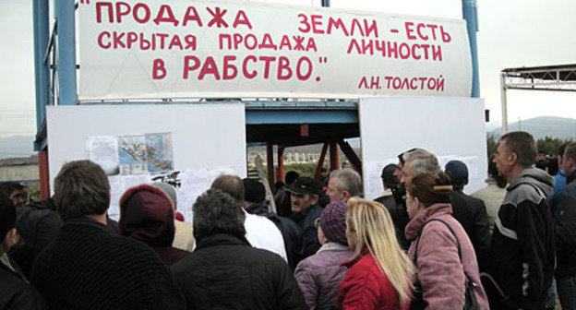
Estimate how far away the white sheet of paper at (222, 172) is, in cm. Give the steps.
Opposite edges: (209, 183), (237, 173)
Physical span ≈ 38.2 cm
Span in pixels = √((237 - 209)² + (183 - 173)²) = 30 px
Focal length ≈ 470 px
Depth = focal length × physical span / span in pixels = 470 × 38.2 / 30 = 598.5 cm
